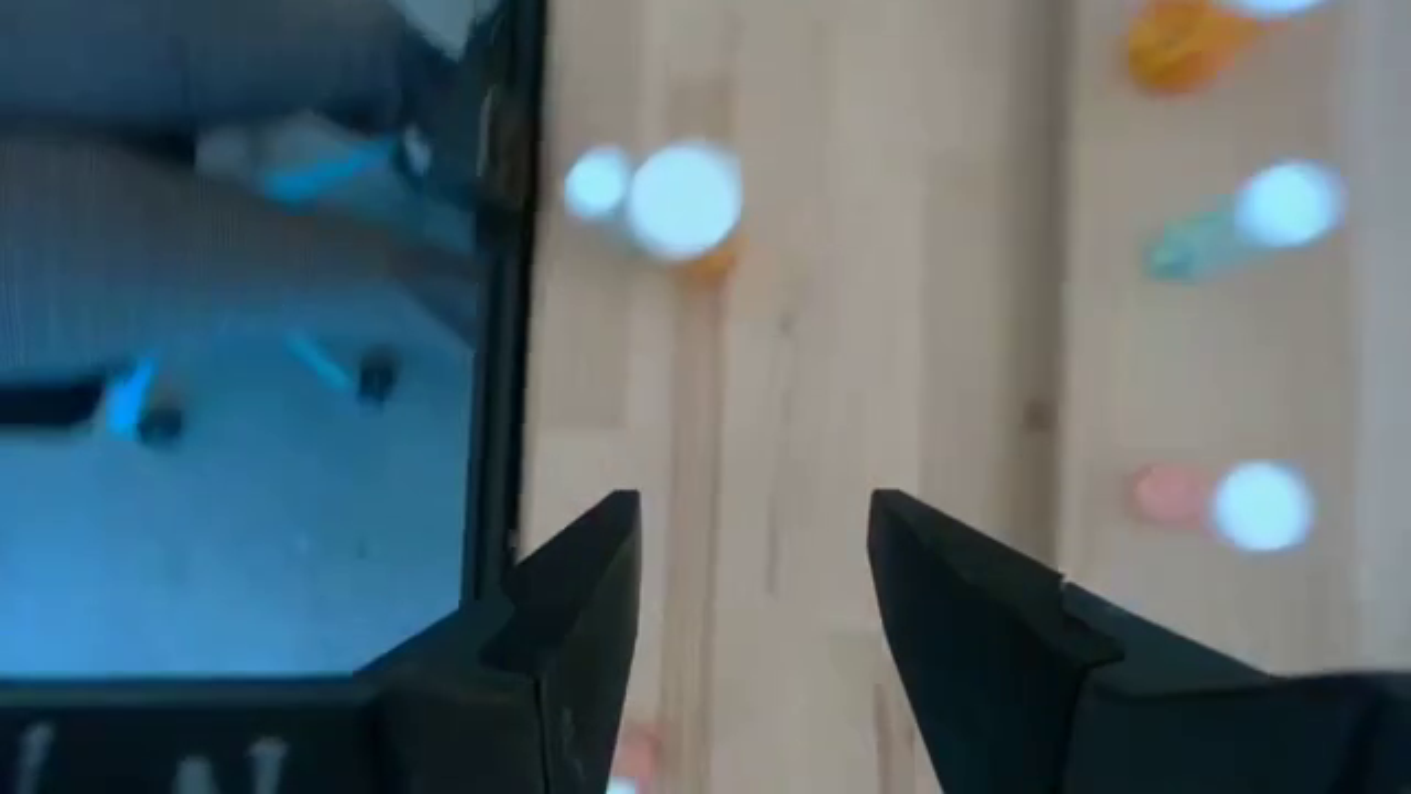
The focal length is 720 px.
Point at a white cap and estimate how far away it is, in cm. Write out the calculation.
Location: (684, 197)
Endpoints: (684, 142), (684, 259)
Apparent span = 259 - 142 = 117 px
True span ~ 4.8 cm
Depth = focal length * true span / apparent span = 720 * 4.8 / 117 = 29.5 cm
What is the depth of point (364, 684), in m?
0.035
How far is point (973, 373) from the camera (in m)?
0.335
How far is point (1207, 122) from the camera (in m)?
0.288
